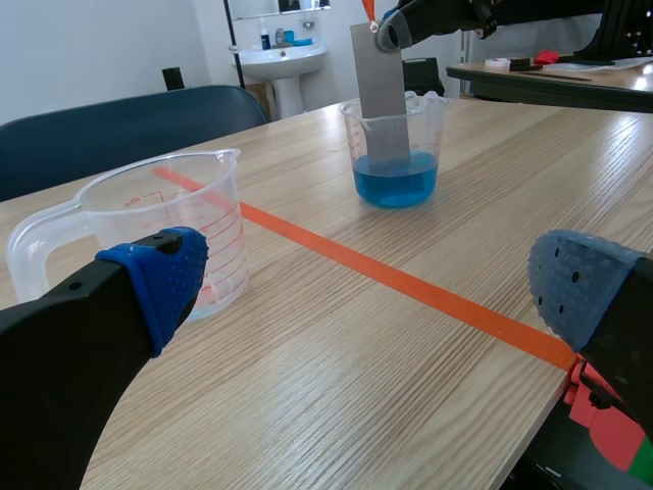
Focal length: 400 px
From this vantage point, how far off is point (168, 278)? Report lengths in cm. Roughly 9.5 cm.
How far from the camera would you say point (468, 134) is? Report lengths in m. About 0.559 m.
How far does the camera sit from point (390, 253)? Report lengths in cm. Point (390, 253) sits about 30.3 cm away.
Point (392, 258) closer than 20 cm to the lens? no
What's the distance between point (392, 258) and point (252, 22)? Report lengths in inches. About 93.4 in, straight-line.
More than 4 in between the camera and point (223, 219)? yes
